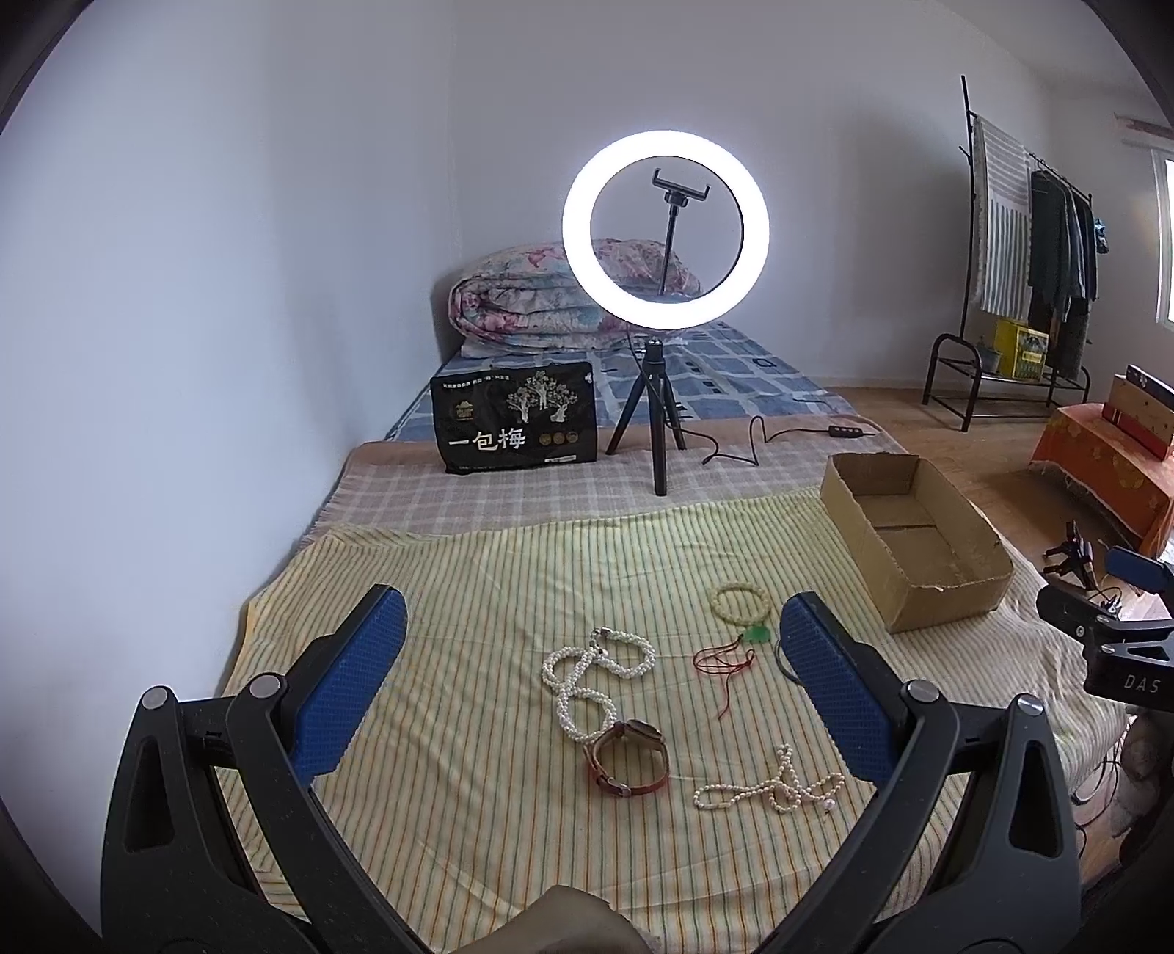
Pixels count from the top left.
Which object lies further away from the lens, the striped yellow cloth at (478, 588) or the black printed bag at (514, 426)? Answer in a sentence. As for the striped yellow cloth at (478, 588) and the black printed bag at (514, 426), the farther away is the black printed bag.
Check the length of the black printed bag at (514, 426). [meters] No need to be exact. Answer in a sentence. At its longest, the black printed bag at (514, 426) measures roughly 0.24 meters.
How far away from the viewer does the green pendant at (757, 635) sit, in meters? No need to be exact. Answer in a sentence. From the viewpoint of this photo, the green pendant at (757, 635) is 0.37 meters away.
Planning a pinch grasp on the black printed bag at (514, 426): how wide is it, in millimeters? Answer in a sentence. The breadth of the black printed bag at (514, 426) is about 143 millimeters.
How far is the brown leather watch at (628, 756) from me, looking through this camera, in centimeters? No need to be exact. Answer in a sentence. The brown leather watch at (628, 756) is at a depth of 28 centimeters.
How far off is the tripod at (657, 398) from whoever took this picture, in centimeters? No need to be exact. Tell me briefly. The tripod at (657, 398) sits 60 centimeters from the camera.
